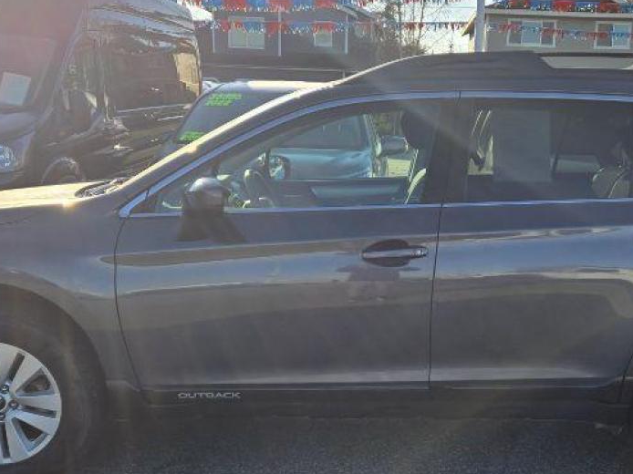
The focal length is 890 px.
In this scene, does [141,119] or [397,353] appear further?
[141,119]

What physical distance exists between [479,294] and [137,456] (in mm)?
1771

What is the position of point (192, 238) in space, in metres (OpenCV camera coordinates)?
(-0.48, 0.01, 3.63)

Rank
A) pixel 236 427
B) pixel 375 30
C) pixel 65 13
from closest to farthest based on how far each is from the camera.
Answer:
pixel 236 427 < pixel 65 13 < pixel 375 30

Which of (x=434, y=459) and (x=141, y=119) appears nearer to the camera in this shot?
(x=434, y=459)

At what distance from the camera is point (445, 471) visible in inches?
153

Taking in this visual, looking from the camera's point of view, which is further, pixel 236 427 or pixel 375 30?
pixel 375 30

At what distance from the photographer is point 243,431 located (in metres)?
4.43

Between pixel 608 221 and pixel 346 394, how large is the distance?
1.27m

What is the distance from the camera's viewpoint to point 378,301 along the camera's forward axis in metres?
3.54

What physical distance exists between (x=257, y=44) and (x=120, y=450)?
43747 millimetres

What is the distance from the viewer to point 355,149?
434 centimetres

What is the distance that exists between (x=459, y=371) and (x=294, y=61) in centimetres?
3418

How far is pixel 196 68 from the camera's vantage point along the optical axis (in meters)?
12.0

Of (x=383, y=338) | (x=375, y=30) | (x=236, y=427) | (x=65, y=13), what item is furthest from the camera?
(x=375, y=30)

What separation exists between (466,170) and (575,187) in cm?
45

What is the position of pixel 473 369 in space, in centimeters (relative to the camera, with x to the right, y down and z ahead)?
(64, 54, 357)

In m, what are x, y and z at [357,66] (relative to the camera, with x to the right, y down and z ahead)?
(1.84, -7.33, 39.73)

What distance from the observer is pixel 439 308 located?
3520mm

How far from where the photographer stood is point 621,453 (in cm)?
405

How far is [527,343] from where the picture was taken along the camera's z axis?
139 inches

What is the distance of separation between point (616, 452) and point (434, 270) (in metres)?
1.42

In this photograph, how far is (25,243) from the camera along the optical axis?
3.71 metres
